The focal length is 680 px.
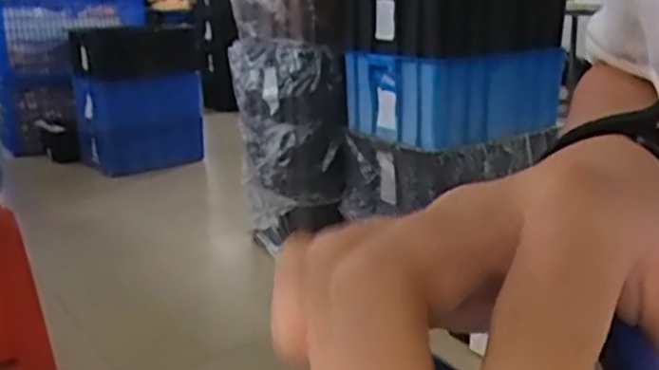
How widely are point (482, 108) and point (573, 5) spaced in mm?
380

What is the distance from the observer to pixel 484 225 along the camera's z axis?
0.455ft

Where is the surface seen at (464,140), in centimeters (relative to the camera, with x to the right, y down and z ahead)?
(34.1, -11.1, 172.6)

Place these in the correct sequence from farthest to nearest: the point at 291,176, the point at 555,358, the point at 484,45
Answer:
the point at 291,176, the point at 484,45, the point at 555,358

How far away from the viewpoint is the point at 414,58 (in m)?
1.658

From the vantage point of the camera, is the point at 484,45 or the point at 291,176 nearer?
the point at 484,45

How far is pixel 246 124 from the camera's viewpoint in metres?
2.060

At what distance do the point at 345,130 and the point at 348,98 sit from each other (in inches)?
4.17

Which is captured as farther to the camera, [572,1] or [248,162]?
[248,162]

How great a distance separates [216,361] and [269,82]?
2.780 feet

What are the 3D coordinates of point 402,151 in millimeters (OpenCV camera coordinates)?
(188, -87, 1774)

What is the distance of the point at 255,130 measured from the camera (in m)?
2.032

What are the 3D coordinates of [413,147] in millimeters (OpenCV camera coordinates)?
(214, -95, 1741)

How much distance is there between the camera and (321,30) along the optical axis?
1.901 meters

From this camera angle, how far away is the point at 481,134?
1745mm

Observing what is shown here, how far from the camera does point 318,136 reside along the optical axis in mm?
1952

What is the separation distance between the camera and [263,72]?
1978 mm

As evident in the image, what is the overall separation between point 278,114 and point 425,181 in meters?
0.507

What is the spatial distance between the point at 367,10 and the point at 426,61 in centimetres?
25.7

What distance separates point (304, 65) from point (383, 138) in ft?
0.997

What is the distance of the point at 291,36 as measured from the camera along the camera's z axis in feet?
6.164

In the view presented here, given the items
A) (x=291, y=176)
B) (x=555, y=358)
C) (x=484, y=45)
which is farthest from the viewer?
(x=291, y=176)
